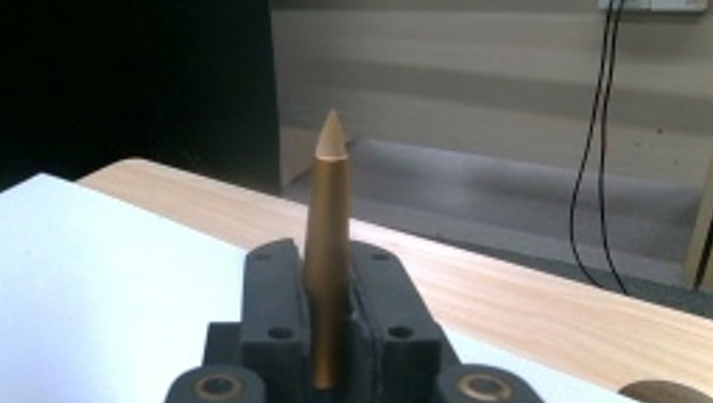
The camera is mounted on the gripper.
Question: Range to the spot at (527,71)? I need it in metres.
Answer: 1.391 m.

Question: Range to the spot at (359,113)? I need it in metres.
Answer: 1.682 m.

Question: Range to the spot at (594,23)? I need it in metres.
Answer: 1.284 m.

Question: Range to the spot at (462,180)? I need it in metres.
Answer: 1.834 m.

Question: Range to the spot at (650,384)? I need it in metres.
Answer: 0.316 m.

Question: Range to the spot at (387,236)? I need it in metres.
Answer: 0.459 m.

